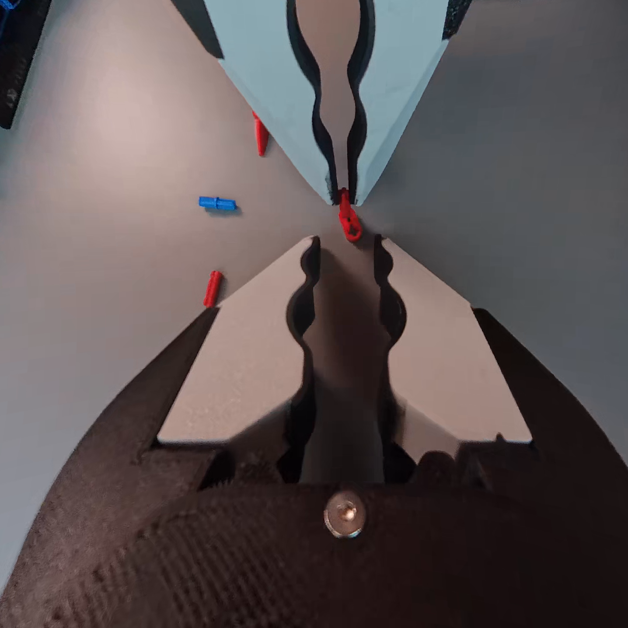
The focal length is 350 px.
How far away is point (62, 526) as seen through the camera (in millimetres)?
60

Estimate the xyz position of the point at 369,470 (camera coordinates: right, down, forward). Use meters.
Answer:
(0.022, 0.058, 0.142)

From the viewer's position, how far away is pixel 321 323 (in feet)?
0.495

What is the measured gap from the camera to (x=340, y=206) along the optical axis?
0.501ft

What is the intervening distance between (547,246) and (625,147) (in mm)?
66

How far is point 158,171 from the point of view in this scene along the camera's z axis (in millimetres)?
167

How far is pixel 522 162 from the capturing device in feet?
0.490

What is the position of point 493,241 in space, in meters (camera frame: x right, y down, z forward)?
(0.080, -0.033, 0.147)

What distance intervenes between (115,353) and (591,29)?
0.278 m

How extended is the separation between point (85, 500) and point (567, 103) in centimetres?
22.5

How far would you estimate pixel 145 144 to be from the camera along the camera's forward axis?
0.170 metres

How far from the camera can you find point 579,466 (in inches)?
2.33

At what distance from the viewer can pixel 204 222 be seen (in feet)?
0.531

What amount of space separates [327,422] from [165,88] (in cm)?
17.8

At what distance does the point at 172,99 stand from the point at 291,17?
11.8cm

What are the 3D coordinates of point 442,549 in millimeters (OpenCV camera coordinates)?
(17, 31, 49)

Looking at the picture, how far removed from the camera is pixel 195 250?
16.1 centimetres
